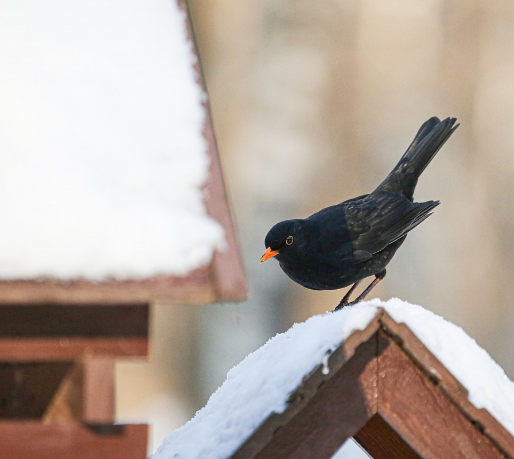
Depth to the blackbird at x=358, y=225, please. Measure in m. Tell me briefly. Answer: The blackbird at x=358, y=225 appears at a camera distance of 0.820 m.
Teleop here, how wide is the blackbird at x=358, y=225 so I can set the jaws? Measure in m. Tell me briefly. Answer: The width across the blackbird at x=358, y=225 works out to 0.068 m.
